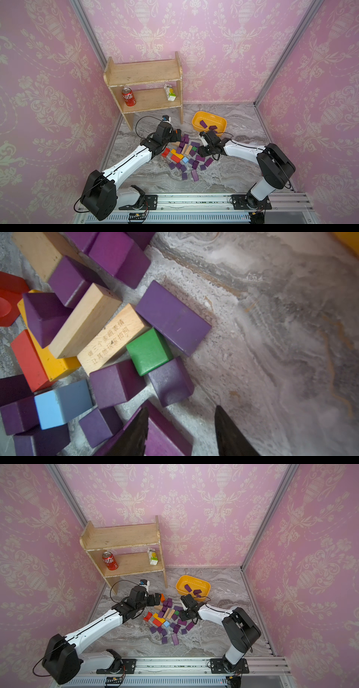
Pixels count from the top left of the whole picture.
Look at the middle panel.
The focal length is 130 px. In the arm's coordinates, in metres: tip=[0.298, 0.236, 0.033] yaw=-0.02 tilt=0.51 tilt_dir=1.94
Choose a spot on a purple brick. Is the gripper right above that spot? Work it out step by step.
Purple brick: pixel (165, 437)
Spot straight below the gripper: (185, 400)
Gap right in the image ≈ -0.014 m
Gap up in the image ≈ -0.025 m
Image right, in the arm's axes = (cos(yaw), sin(yaw)) = (cos(-0.02), sin(-0.02)) = (1.000, -0.020)
Image up, in the arm's axes = (-sin(yaw), cos(yaw)) = (0.020, 1.000)
Move = gap right · image right + gap up · image up = -0.014 · (1.000, -0.020) + (-0.025) · (0.020, 1.000) = (-0.015, -0.025) m
Goal = tip + move = (0.298, 0.236) + (-0.015, -0.025) = (0.283, 0.211) m
Distance to move = √((-0.015)² + (-0.025)²) = 0.029 m
Lined up (within 0.02 m)? 0.029 ≥ 0.02, so no
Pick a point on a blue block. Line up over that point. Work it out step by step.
Blue block: pixel (62, 402)
Spot straight below the gripper: (185, 400)
Gap right in the image ≈ -0.108 m
Gap up in the image ≈ -0.002 m
Image right, in the arm's axes = (cos(yaw), sin(yaw)) = (cos(-0.02), sin(-0.02)) = (1.000, -0.020)
Image up, in the arm's axes = (-sin(yaw), cos(yaw)) = (0.020, 1.000)
Move = gap right · image right + gap up · image up = -0.108 · (1.000, -0.020) + (-0.002) · (0.020, 1.000) = (-0.108, 0.000) m
Goal = tip + move = (0.298, 0.236) + (-0.108, 0.000) = (0.190, 0.236) m
Distance to move = √((-0.108)² + 0.000²) = 0.108 m
Lined up before the move (within 0.02 m)? 0.108 ≥ 0.02, so no
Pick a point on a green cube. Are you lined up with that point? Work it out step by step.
Green cube: pixel (148, 351)
Spot straight below the gripper: (185, 400)
Gap right in the image ≈ -0.028 m
Gap up in the image ≈ 0.043 m
Image right, in the arm's axes = (cos(yaw), sin(yaw)) = (cos(-0.02), sin(-0.02)) = (1.000, -0.020)
Image up, in the arm's axes = (-sin(yaw), cos(yaw)) = (0.020, 1.000)
Move = gap right · image right + gap up · image up = -0.028 · (1.000, -0.020) + 0.043 · (0.020, 1.000) = (-0.027, 0.044) m
Goal = tip + move = (0.298, 0.236) + (-0.027, 0.044) = (0.271, 0.280) m
Distance to move = √((-0.027)² + 0.044²) = 0.052 m
Lined up (within 0.02 m)? 0.052 ≥ 0.02, so no
